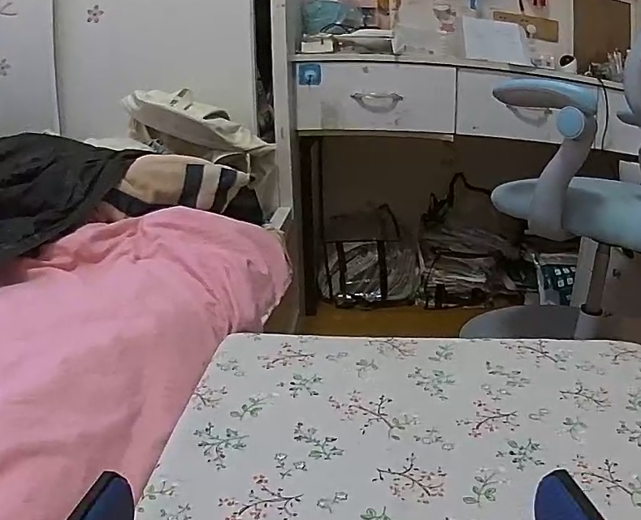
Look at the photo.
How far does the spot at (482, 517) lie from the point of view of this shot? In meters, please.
0.304m or so.
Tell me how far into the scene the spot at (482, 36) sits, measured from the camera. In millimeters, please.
It's roughly 1564mm from the lens.
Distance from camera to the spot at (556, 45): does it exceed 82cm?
Yes
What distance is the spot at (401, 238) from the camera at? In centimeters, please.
Roughly 167.5cm from the viewpoint.
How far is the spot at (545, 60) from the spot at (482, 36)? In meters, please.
Roughly 0.257m.
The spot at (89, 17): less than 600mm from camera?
No
